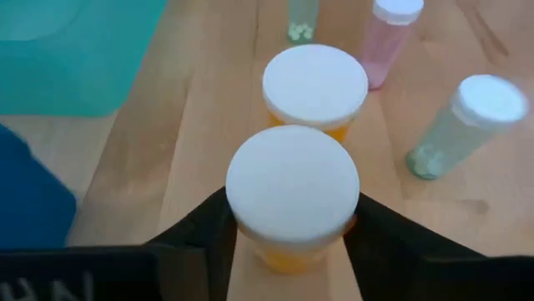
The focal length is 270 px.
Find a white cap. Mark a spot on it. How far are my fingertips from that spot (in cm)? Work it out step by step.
Where the fingertips would meet: at (294, 201), depth ≈ 11.0 cm
White cap: at (315, 86), depth ≈ 11.7 cm
Ahead = object depth − fingertip depth = 11.7 − 11.0 = 0.7 cm
Right of the fingertips ≈ 1.0 cm
Down from the fingertips ≈ -4.8 cm
Total distance = √(ahead² + right² + down²) = √(0.7² + 1.0² + (-4.8)²) = 5.0 cm
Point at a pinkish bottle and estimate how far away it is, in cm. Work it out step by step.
Pixel: (395, 12)
Edges: (368, 29), (401, 47)
Apparent size = √((401 − 368)² + (47 − 29)²) = 38 px
Physical size ≈ 2.3 cm
Distance from the camera = focal length × physical size / apparent size = 270 × 2.3 / 38 = 16.3 cm
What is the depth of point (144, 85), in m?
0.21
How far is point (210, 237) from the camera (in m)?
0.07
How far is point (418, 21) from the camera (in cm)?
24.6
